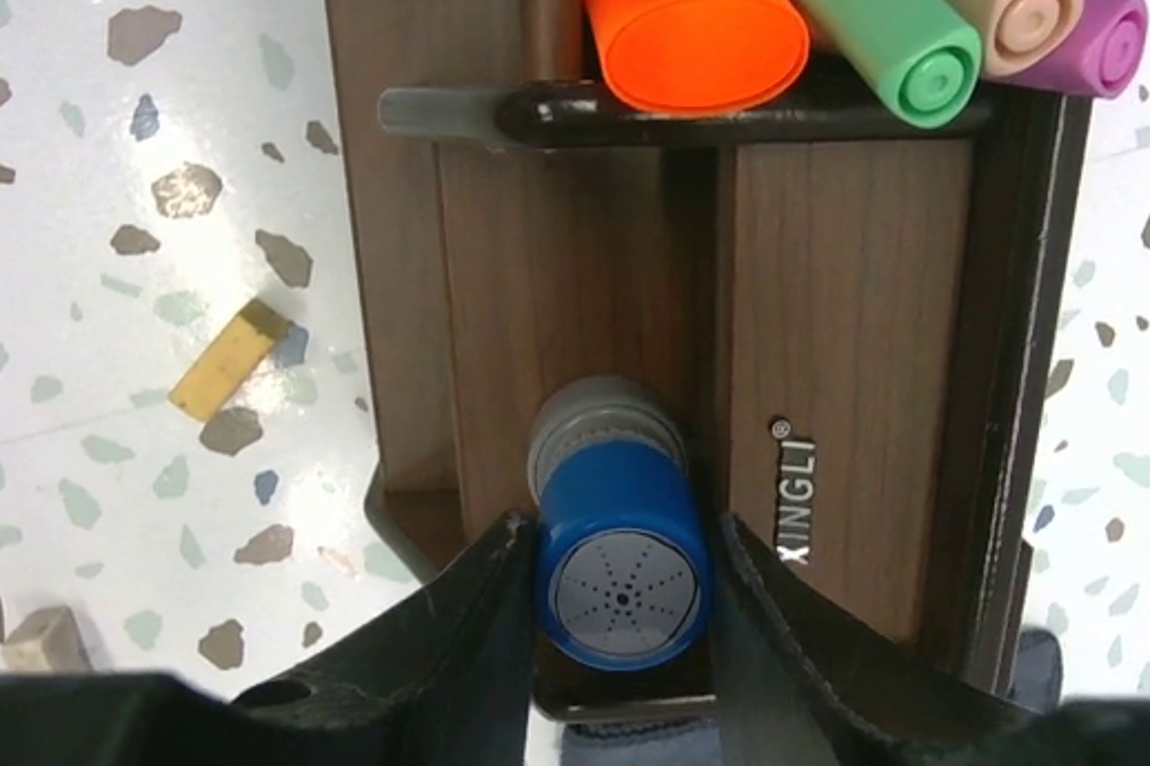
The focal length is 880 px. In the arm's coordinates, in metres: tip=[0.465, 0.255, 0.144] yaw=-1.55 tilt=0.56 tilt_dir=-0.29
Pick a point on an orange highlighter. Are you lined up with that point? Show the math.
Orange highlighter: at (698, 32)
Spot straight below the gripper: (622, 522)
Gap right in the picture ≈ 0.007 m
Gap up in the picture ≈ 0.076 m
Picture right, in the arm's axes = (cos(yaw), sin(yaw)) = (cos(-1.55), sin(-1.55)) = (0.021, -1.000)
Picture up, in the arm's axes = (-sin(yaw), cos(yaw)) = (1.000, 0.021)
Move = gap right × picture right + gap up × picture up = 0.007 × (0.021, -1.000) + 0.076 × (1.000, 0.021) = (0.076, -0.005) m
Target = tip + move = (0.465, 0.255) + (0.076, -0.005) = (0.541, 0.250) m
Length of the move = √(0.076² + (-0.005)²) = 0.076 m
Lined up (within 0.02 m)? 0.076 ≥ 0.02, so no
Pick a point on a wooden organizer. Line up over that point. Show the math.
Wooden organizer: at (851, 291)
Spot straight below the gripper: (622, 522)
Gap right in the picture ≈ 0.037 m
Gap up in the picture ≈ 0.039 m
Picture right, in the arm's axes = (cos(yaw), sin(yaw)) = (cos(-1.55), sin(-1.55)) = (0.021, -1.000)
Picture up, in the arm's axes = (-sin(yaw), cos(yaw)) = (1.000, 0.021)
Move = gap right × picture right + gap up × picture up = 0.037 × (0.021, -1.000) + 0.039 × (1.000, 0.021) = (0.040, -0.036) m
Target = tip + move = (0.465, 0.255) + (0.040, -0.036) = (0.505, 0.219) m
Length of the move = √(0.040² + (-0.036)²) = 0.054 m
Lined up to begin with (within 0.02 m)? 0.054 ≥ 0.02, so no
